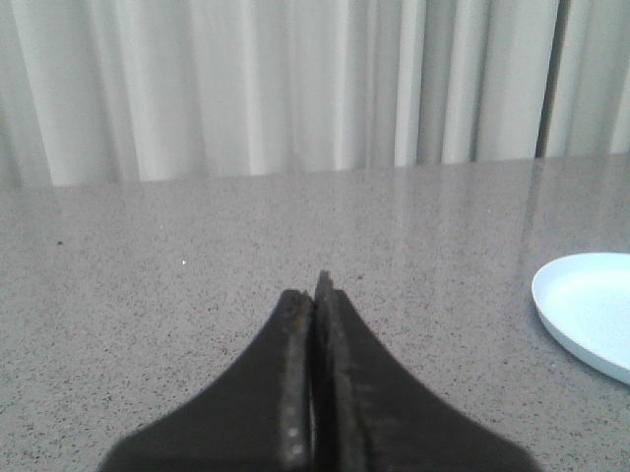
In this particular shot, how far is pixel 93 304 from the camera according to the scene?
1.468ft

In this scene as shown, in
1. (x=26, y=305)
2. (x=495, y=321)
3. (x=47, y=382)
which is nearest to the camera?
(x=47, y=382)

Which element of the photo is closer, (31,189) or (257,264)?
(257,264)

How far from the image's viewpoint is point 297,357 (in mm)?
86

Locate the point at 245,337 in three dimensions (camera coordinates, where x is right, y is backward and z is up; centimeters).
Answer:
(-5.8, -39.6, -10.1)

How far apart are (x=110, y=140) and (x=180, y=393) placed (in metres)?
0.541

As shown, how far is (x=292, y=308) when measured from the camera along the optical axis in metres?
0.109

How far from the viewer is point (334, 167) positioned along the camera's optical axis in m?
0.795

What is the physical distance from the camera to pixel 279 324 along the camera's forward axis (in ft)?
0.330

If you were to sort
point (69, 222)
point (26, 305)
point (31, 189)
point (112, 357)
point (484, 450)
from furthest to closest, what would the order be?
1. point (31, 189)
2. point (69, 222)
3. point (26, 305)
4. point (112, 357)
5. point (484, 450)

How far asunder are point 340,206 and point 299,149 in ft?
0.619

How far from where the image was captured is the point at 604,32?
770 mm

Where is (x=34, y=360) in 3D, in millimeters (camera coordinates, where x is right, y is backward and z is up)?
(-218, -379, -114)

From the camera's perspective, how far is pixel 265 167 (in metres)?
0.780

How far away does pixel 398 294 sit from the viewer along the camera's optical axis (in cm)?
44.9

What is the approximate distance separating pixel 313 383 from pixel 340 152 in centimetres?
68.9

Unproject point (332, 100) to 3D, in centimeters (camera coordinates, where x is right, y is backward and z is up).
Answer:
(2.6, -75.3, 17.7)

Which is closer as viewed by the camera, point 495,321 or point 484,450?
point 484,450

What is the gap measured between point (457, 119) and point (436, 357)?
0.512 meters

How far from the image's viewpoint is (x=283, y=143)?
78.1 cm

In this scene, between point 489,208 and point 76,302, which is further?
point 489,208

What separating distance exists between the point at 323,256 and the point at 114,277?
21.5cm

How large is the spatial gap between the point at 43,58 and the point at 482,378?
0.693 metres
